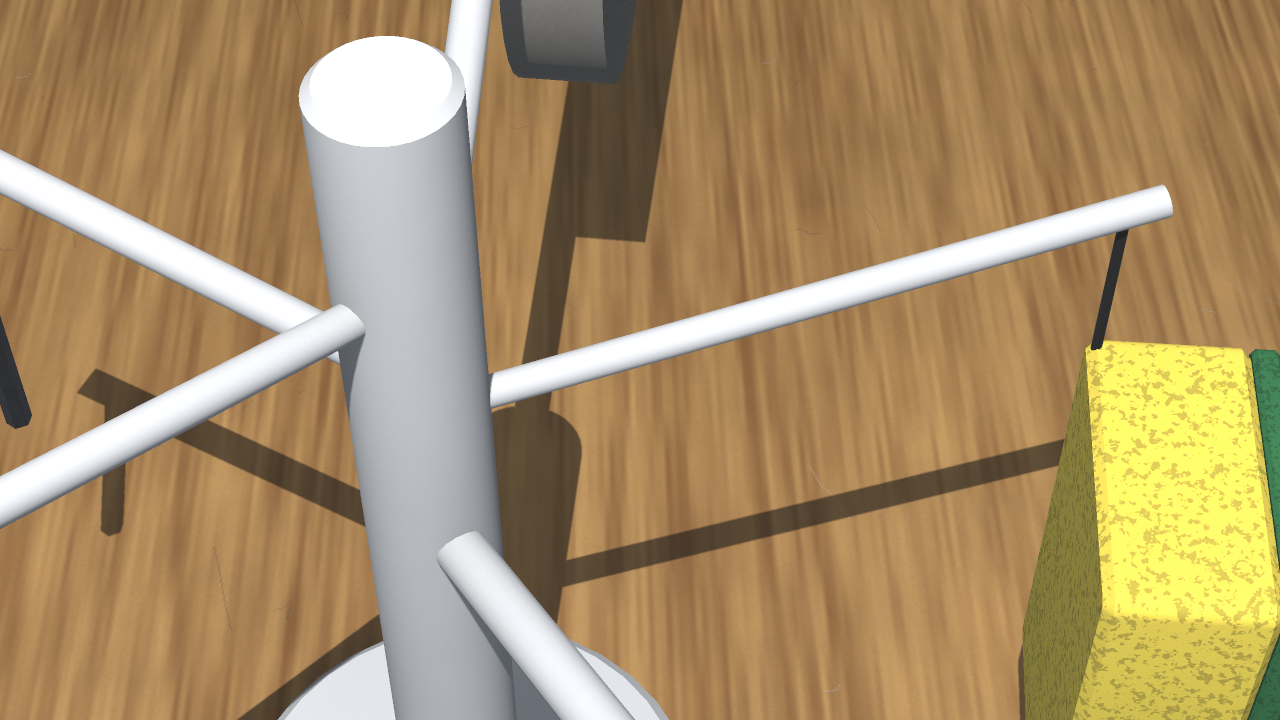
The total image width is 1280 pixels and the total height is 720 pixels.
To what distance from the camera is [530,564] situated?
0.602 m

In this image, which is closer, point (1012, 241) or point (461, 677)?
point (1012, 241)

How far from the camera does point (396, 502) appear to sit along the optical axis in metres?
0.426

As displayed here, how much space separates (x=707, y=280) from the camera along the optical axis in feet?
2.211

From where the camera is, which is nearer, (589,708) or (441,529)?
(589,708)

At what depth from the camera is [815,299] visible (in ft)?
1.392

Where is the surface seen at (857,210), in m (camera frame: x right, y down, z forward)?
(0.069, -0.047, 0.694)

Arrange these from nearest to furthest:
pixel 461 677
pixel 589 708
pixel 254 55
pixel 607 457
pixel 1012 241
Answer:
1. pixel 589 708
2. pixel 1012 241
3. pixel 461 677
4. pixel 607 457
5. pixel 254 55

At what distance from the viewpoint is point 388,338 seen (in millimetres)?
390

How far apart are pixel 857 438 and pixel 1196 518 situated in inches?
8.23

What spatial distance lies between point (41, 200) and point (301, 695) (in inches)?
7.17

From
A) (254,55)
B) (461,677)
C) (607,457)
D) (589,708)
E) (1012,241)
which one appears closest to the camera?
(589,708)

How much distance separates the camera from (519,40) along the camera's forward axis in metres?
0.518

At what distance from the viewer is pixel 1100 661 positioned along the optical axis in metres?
0.427

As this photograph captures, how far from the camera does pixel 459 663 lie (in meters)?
0.467

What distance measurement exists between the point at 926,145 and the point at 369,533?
0.325 meters

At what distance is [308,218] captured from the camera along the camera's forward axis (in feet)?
2.272

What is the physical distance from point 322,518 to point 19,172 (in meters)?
0.209

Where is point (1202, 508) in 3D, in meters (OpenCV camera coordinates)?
(0.110, 0.029, 0.429)

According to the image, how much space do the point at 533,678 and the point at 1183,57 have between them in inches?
16.69

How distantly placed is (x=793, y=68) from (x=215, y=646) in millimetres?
286

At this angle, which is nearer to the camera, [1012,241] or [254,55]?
[1012,241]

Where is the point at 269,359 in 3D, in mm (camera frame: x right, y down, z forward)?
(-63, 0, 375)
